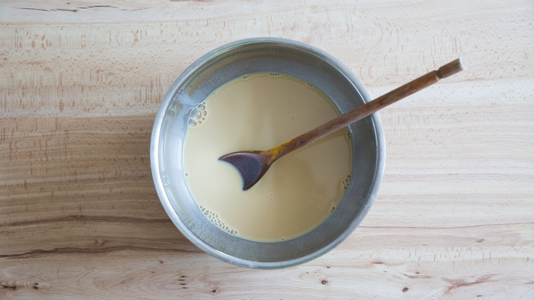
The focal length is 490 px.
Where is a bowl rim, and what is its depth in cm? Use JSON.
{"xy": [158, 140], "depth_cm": 49.2}
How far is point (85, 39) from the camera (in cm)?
58.4
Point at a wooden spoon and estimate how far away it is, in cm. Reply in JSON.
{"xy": [264, 159], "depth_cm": 53.3}
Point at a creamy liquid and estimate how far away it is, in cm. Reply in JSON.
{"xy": [265, 129], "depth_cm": 55.4}
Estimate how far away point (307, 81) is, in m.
0.551
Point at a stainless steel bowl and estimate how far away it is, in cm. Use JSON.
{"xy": [242, 66], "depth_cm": 54.4}
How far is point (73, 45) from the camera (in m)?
0.584
